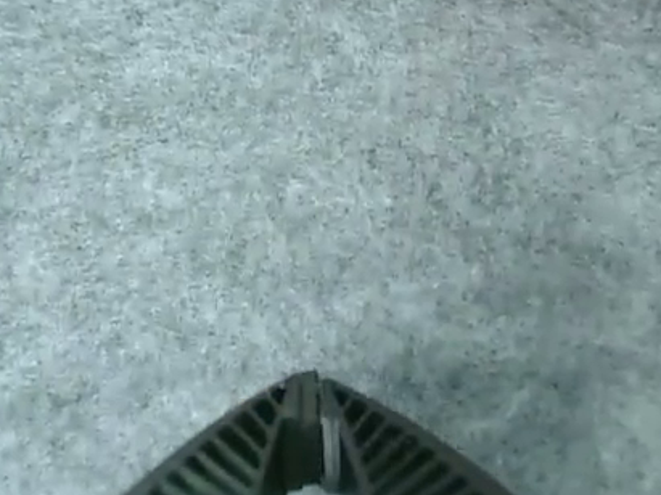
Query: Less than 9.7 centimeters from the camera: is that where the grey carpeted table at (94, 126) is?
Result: no
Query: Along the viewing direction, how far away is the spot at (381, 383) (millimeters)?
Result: 172 millimeters
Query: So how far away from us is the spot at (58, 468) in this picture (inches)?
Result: 6 inches
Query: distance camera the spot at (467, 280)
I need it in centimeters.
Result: 18 centimeters
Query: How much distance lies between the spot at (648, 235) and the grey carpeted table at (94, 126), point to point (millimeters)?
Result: 153 millimeters
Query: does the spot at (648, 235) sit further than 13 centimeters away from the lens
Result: yes
